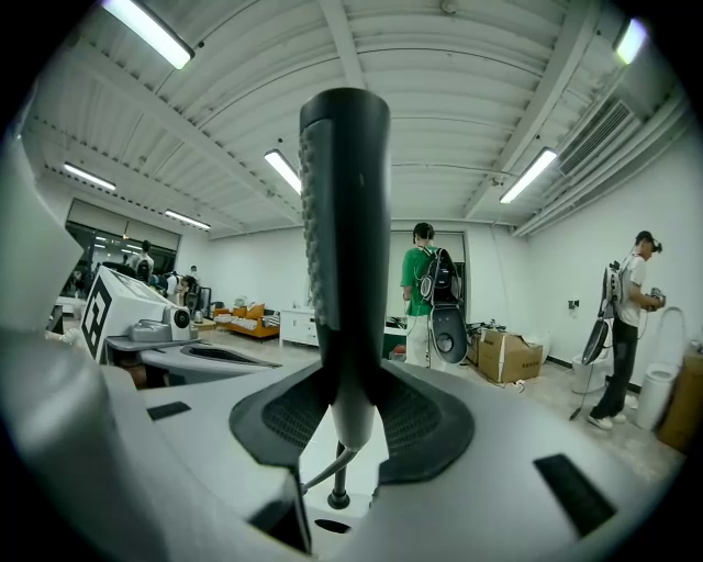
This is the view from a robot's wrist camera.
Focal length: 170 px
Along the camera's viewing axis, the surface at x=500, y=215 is 2718 mm out.
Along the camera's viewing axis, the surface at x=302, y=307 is 3509 mm out.
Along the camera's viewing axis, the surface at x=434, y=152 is 1749 mm out.
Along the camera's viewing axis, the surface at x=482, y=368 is 2027 mm out.
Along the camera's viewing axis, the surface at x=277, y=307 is 3845 mm out.
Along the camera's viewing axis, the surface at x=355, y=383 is 73 mm out.
